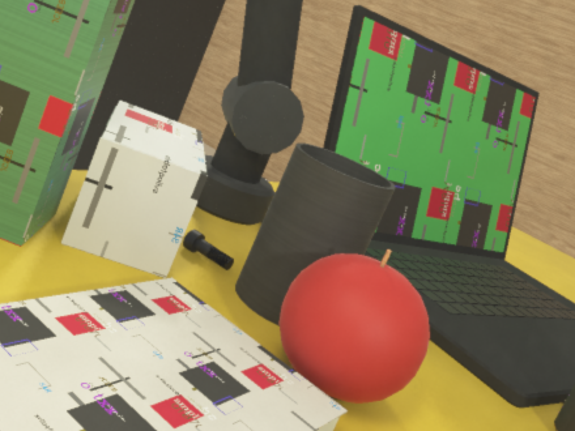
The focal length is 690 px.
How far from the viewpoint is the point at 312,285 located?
37.6cm

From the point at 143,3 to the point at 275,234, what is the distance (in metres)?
1.824

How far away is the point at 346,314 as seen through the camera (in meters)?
0.360

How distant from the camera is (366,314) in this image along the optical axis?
0.360 m

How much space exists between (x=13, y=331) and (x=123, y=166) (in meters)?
0.148

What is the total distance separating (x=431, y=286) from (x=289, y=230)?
0.789ft

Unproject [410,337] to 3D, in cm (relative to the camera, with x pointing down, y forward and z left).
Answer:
(6.3, 36.7, -6.3)

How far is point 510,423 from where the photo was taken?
18.38 inches

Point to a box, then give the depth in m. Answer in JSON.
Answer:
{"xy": [139, 191], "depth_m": 0.423}

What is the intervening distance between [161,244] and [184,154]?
2.43 inches

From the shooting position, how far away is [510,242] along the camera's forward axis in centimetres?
110.4

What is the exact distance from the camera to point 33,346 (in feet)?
0.943

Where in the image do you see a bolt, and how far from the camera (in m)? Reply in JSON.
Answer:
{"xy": [205, 250], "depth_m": 0.497}

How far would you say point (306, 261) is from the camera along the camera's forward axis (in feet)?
1.447

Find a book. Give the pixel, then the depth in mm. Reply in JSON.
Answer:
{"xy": [81, 413], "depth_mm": 263}

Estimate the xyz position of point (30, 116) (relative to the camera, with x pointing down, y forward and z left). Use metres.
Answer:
(-0.056, 0.378, 0.146)

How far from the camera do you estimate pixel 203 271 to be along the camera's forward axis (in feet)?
1.587
